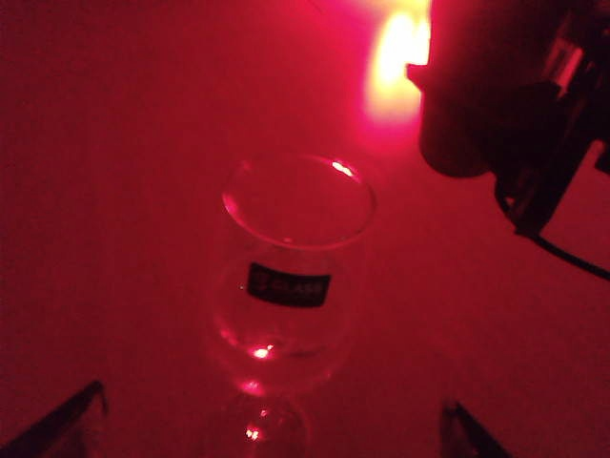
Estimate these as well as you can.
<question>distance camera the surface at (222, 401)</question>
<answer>32.7 centimetres</answer>
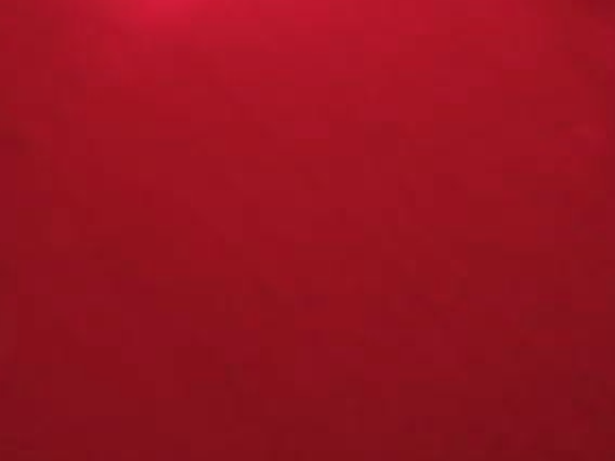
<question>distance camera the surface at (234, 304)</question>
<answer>56.8 centimetres</answer>
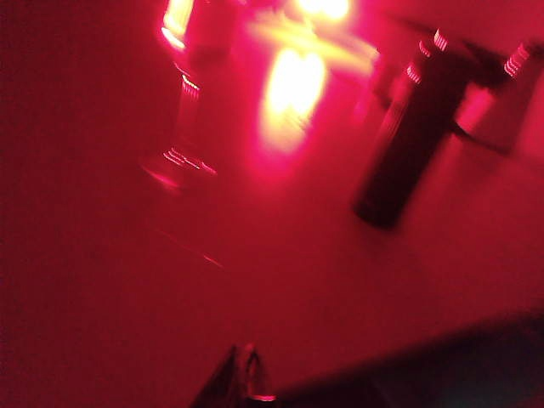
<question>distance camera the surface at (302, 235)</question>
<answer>40.5 centimetres</answer>
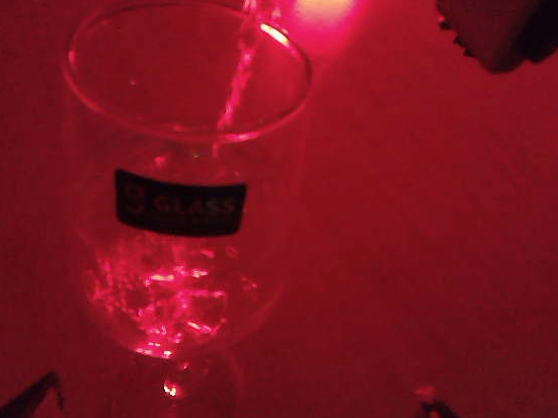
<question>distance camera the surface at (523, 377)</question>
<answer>31.8 centimetres</answer>
